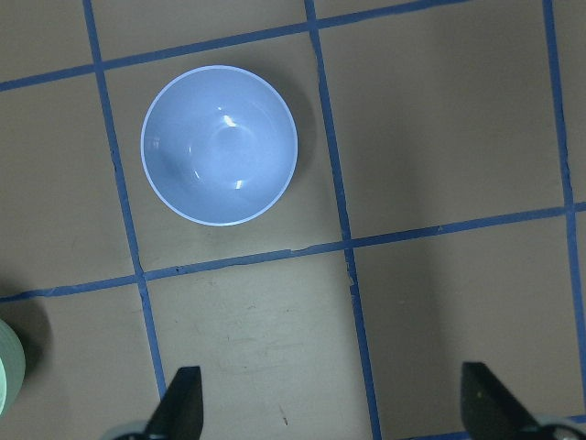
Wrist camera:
Question: Quick one: gripper-relative move to the blue bowl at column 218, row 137, all three components in meters?
Answer: 0.098 m to the left, 0.113 m up, 0.311 m forward

